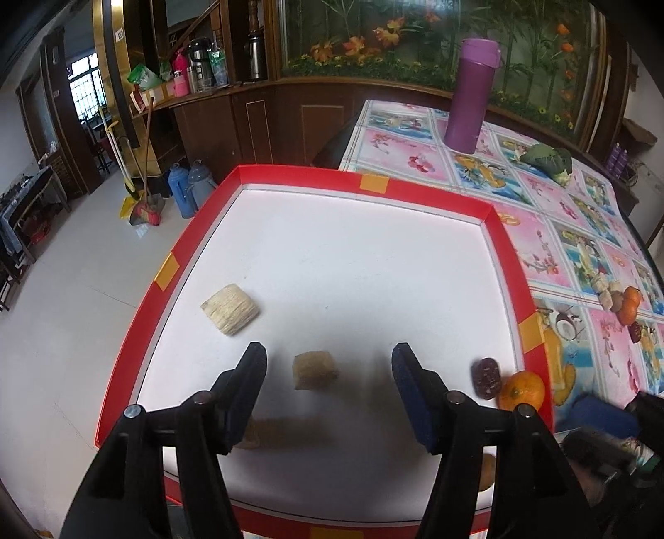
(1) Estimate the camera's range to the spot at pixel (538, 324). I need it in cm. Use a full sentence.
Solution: The spot at pixel (538, 324) is at a depth of 13.3 centimeters.
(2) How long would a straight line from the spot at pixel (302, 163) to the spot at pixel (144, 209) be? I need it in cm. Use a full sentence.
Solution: From the spot at pixel (302, 163) to the spot at pixel (144, 209) it is 117.1 centimeters.
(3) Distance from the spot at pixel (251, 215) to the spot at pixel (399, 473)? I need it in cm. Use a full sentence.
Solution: The 3D distance between the spot at pixel (399, 473) and the spot at pixel (251, 215) comes to 22.5 centimeters.
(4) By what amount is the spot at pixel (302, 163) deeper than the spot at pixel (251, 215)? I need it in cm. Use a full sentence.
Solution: The camera's distance to the spot at pixel (302, 163) is greater than its distance to the spot at pixel (251, 215) by 120.0 centimeters.
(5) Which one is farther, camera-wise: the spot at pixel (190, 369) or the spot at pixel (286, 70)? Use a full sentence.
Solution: Of the pair the spot at pixel (190, 369) and the spot at pixel (286, 70), the one farther out is the spot at pixel (286, 70).
